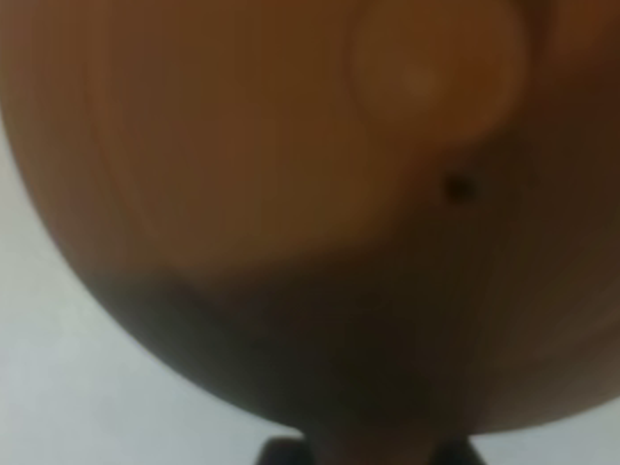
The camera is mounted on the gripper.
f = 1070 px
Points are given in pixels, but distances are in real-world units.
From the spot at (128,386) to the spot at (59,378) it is 0.01 metres.
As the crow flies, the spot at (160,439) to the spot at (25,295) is 0.03 metres.
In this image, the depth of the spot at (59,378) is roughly 0.17 metres.
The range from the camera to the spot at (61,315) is 0.17 metres.
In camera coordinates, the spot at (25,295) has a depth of 0.17 metres.
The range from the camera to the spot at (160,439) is 0.17 metres.
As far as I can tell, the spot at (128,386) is 0.17 metres from the camera.
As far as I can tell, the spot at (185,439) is 0.17 metres from the camera.
